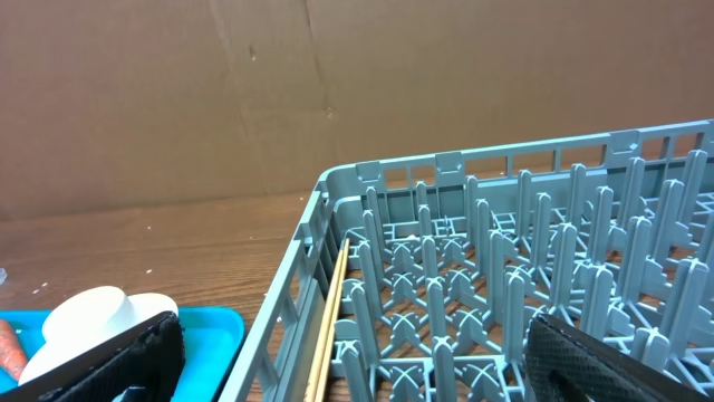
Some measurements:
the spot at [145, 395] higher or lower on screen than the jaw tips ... lower
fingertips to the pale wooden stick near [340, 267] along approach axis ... 24.2 cm
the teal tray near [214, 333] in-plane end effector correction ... 14.4 cm left / 20.6 cm down
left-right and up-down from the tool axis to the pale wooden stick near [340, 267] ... 1.5 cm left / 15.0 cm down
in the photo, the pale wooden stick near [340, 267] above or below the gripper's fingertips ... above
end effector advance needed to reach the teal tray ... 20.6 cm
